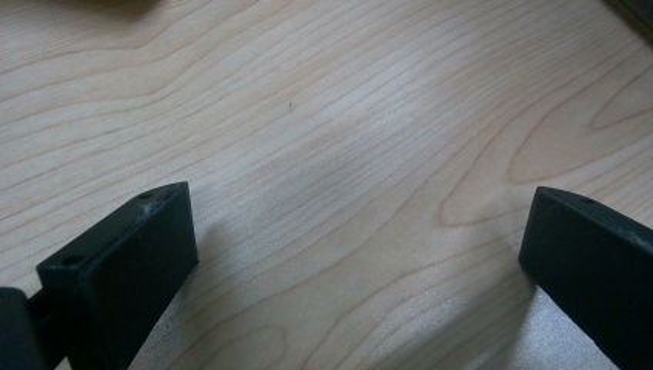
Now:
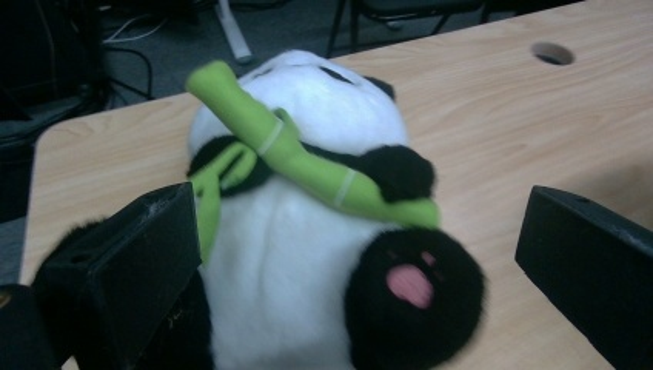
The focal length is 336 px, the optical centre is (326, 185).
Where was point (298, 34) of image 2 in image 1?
out of view
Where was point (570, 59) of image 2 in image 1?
out of view
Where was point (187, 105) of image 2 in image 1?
out of view
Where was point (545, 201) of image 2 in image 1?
on the gripper
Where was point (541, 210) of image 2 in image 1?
on the gripper
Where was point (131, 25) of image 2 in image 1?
out of view
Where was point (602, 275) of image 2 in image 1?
on the gripper
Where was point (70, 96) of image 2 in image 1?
out of view
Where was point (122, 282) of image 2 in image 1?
on the gripper
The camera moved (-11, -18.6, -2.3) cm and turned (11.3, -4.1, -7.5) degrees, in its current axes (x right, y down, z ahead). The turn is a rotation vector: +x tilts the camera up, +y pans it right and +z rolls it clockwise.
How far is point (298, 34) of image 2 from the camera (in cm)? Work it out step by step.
Match in image 1: out of view, so can't triangulate
Depth by eye ≈ 156.6 cm
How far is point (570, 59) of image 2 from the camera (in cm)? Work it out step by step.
Match in image 1: out of view, so can't triangulate
Depth by eye ≈ 39.4 cm
